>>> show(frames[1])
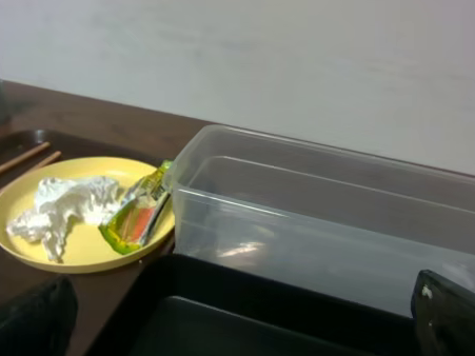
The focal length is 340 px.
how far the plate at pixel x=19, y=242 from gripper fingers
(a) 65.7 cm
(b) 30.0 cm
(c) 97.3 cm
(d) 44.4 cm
b
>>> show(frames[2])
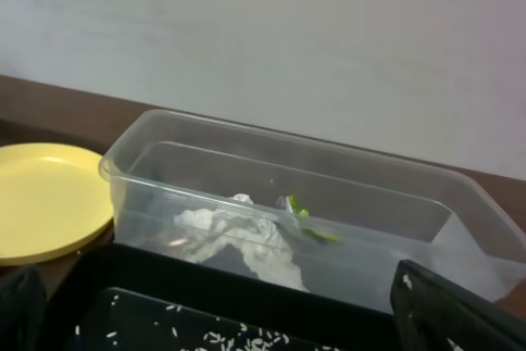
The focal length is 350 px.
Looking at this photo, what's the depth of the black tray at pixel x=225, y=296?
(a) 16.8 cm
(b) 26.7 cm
b
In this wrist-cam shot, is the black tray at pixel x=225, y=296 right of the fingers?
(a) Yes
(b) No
a
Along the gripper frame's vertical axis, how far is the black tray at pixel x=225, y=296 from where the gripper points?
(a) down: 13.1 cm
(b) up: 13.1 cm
a
